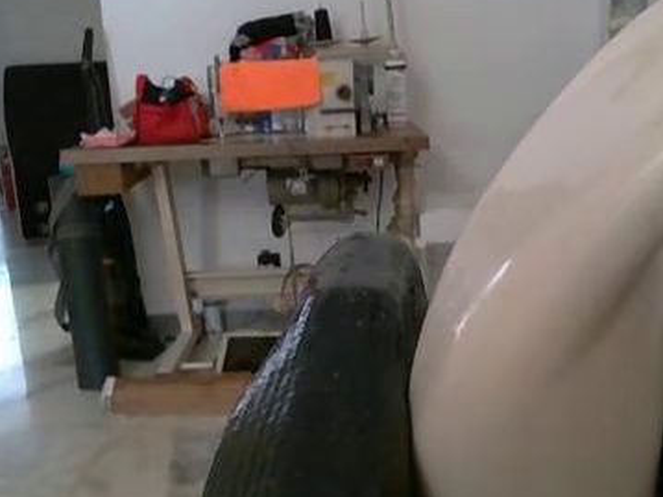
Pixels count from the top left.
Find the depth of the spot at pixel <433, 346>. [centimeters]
Roughly 6.2 cm.
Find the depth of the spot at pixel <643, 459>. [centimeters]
Roughly 5.9 cm.
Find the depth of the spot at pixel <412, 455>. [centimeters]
Roughly 6.2 cm.
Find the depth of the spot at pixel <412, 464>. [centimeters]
Roughly 6.2 cm.
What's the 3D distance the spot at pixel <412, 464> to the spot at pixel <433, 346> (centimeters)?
Roughly 1.0 cm.
